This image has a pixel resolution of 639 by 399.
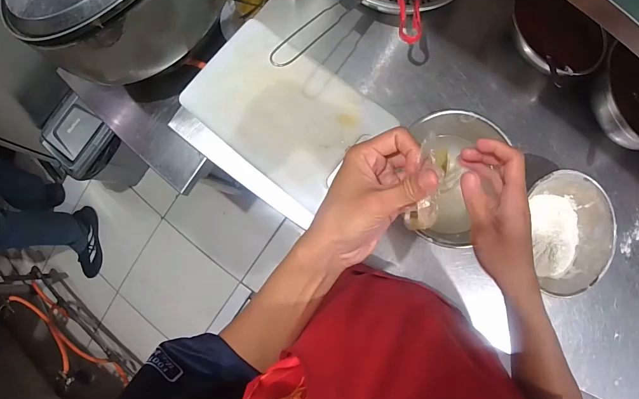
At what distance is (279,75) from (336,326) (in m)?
0.42

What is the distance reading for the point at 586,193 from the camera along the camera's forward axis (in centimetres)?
51.6

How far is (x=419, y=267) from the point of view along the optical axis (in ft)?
1.90

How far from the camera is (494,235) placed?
322 mm

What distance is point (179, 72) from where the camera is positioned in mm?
833

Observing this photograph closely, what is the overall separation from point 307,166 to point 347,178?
0.28 m

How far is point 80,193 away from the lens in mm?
1510

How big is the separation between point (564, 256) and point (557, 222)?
59mm

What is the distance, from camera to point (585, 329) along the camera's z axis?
547 millimetres

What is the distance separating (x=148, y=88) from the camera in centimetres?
85.0

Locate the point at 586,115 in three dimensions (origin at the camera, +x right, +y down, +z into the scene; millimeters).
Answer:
(482, -139, 576)

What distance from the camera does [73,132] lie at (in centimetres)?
103.8

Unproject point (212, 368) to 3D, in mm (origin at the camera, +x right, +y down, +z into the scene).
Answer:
(-111, 175, 364)

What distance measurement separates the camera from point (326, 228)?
0.32 m

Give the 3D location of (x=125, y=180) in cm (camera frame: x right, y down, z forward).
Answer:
(-82.6, -5.6, 151.1)
